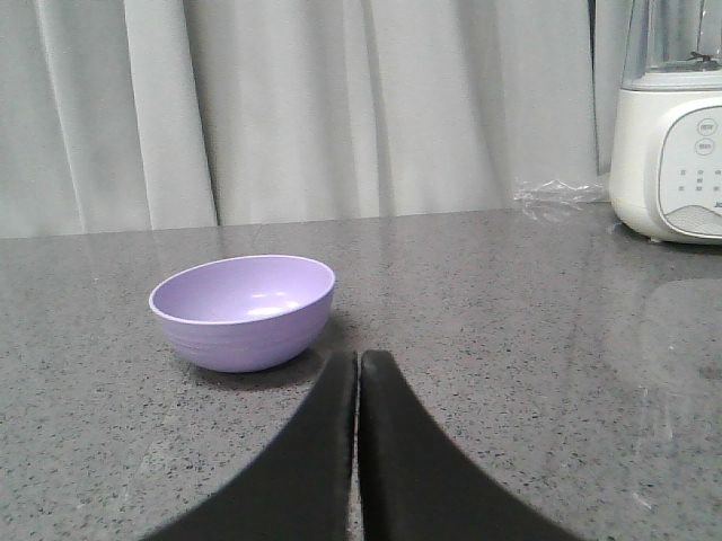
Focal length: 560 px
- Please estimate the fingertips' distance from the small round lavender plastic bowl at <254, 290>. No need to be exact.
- approximately 360 mm
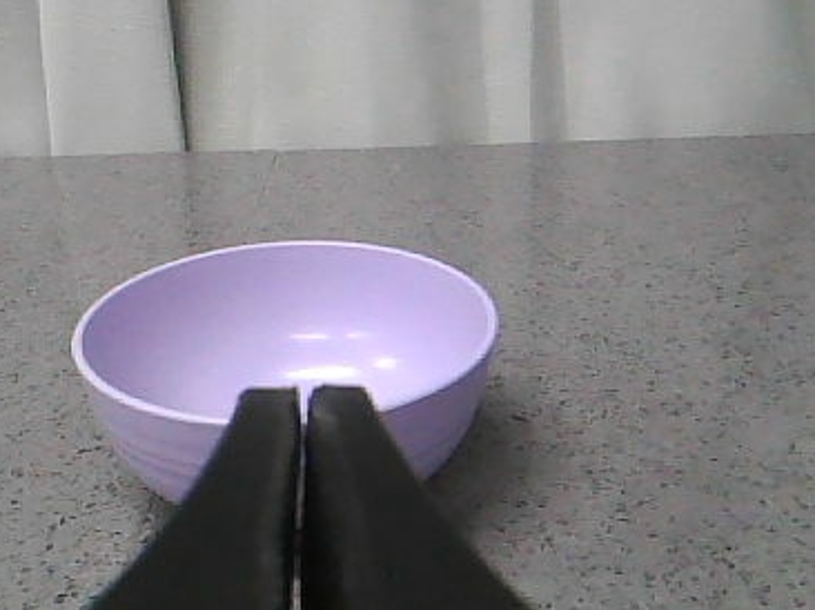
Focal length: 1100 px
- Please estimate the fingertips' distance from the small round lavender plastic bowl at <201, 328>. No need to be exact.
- approximately 283 mm
